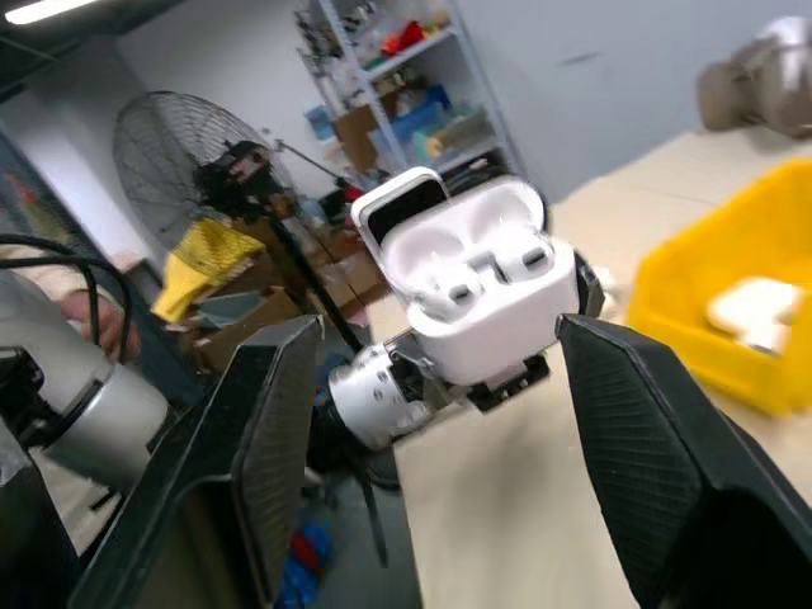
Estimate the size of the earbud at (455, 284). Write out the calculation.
Actual size ≈ 2.4 cm
Endpoints: (431, 315), (470, 266)
Size in the image = √((470 − 431)² + (315 − 266)²) = 63 px
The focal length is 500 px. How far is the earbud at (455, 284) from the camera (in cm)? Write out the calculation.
Depth = focal length × actual size ÷ size in the image = 500 × 2.4 ÷ 63 = 19.0 cm
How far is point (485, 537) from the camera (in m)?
0.33
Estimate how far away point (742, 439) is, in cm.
6.1
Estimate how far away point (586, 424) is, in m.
0.09
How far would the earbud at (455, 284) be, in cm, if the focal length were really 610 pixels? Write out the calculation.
Depth = focal length × actual size ÷ size in the image = 610 × 2.4 ÷ 63 = 23.2 cm
